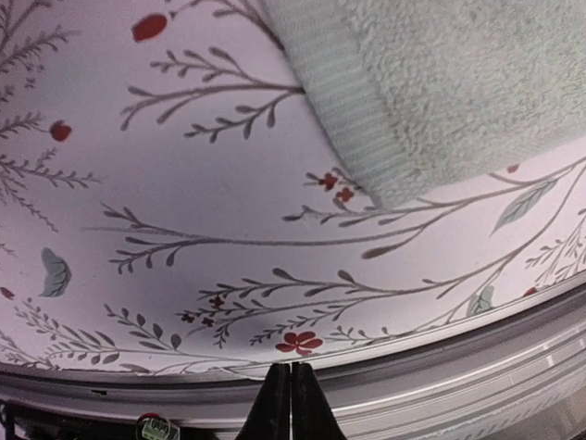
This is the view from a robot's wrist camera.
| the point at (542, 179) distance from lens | 3 inches |
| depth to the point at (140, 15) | 2 inches |
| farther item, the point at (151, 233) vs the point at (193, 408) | the point at (193, 408) |
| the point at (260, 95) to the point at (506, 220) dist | 3 inches |
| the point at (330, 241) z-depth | 3 inches |
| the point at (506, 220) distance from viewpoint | 3 inches |
